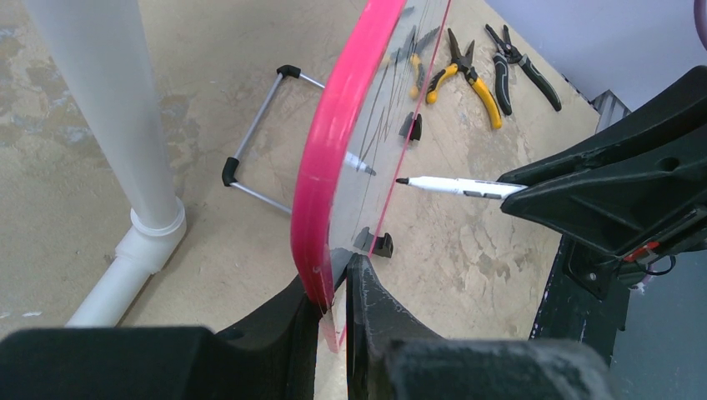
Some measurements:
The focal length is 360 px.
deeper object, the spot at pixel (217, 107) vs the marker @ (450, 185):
spot at pixel (217, 107)
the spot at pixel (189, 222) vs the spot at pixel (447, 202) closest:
spot at pixel (189, 222)
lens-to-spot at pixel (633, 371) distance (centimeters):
44
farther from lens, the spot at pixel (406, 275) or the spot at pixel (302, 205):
spot at pixel (406, 275)
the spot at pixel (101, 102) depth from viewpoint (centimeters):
12
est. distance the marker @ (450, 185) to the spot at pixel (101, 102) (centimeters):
16
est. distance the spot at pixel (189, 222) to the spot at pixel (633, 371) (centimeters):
54
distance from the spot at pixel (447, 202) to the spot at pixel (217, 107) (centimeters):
27
